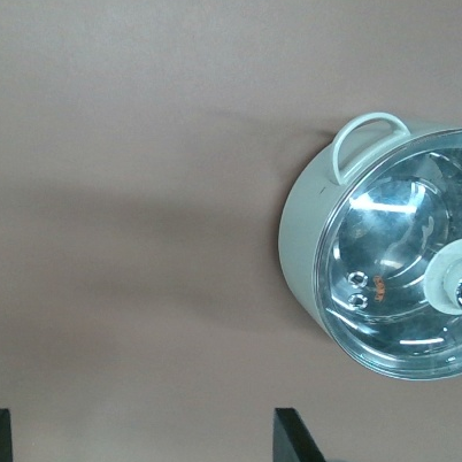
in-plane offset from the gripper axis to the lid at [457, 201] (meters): 0.31 right and 0.09 up
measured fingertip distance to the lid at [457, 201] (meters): 0.44
